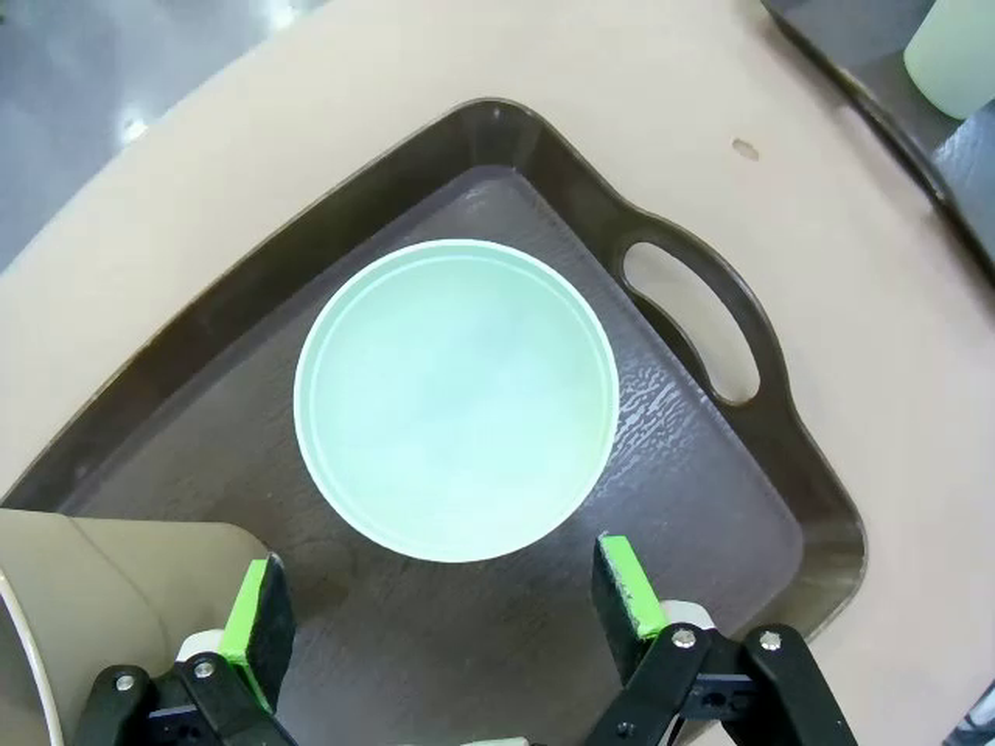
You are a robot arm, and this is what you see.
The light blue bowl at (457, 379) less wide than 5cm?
No

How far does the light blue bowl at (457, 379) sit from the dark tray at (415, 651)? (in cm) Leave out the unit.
12.2

